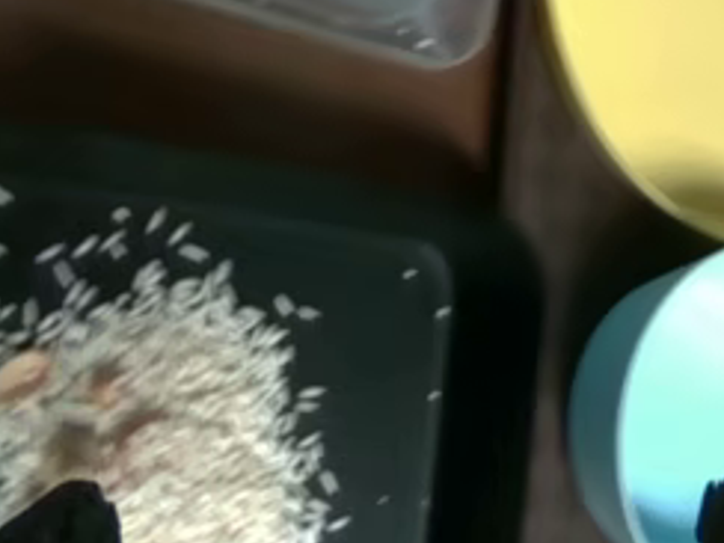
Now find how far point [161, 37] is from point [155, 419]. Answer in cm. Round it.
11 cm
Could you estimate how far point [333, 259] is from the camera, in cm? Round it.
29 cm
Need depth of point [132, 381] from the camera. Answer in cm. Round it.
27 cm
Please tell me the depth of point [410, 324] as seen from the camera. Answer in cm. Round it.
30 cm
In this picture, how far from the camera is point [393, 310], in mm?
300 mm
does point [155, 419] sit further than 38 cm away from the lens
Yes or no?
No
